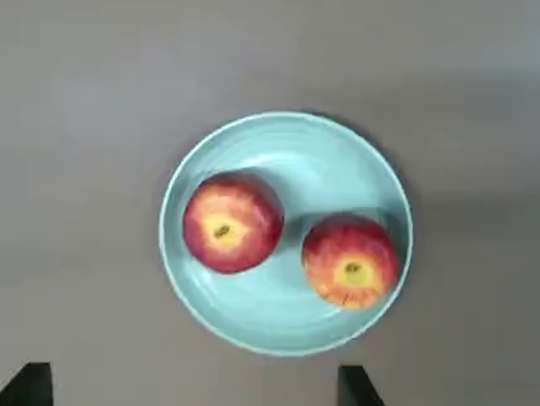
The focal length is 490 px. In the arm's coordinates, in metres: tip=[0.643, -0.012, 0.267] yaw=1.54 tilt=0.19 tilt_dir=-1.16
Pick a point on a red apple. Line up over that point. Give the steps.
Red apple: pixel (234, 212)
Where the gripper would land: (264, 229)
Error right in the picture ≈ -0.020 m
Error up in the picture ≈ 0.012 m
Picture right, in the arm's axes = (cos(yaw), sin(yaw)) = (cos(1.54), sin(1.54)) = (0.031, 1.000)
Picture up, in the arm's axes = (-sin(yaw), cos(yaw)) = (-1.000, 0.031)
Move = error right × picture right + error up × picture up = -0.020 × (0.031, 1.000) + 0.012 × (-1.000, 0.031) = (-0.013, -0.020) m
Goal = tip + move = (0.643, -0.012) + (-0.013, -0.020) = (0.630, -0.032) m
Distance to move = √((-0.013)² + (-0.020)²) = 0.024 m
Lined up before moving (within 0.02 m)? 0.024 ≥ 0.02, so no
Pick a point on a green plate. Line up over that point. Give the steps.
Green plate: pixel (324, 169)
Where the gripper would land: (264, 229)
Error right in the picture ≈ 0.041 m
Error up in the picture ≈ 0.036 m
Picture right, in the arm's axes = (cos(yaw), sin(yaw)) = (cos(1.54), sin(1.54)) = (0.031, 1.000)
Picture up, in the arm's axes = (-sin(yaw), cos(yaw)) = (-1.000, 0.031)
Move = error right × picture right + error up × picture up = 0.041 × (0.031, 1.000) + 0.036 × (-1.000, 0.031) = (-0.035, 0.042) m
Goal = tip + move = (0.643, -0.012) + (-0.035, 0.042) = (0.608, 0.030) m
Distance to move = √((-0.035)² + 0.042²) = 0.055 m
Lined up before moving (within 0.02 m)? 0.055 ≥ 0.02, so no
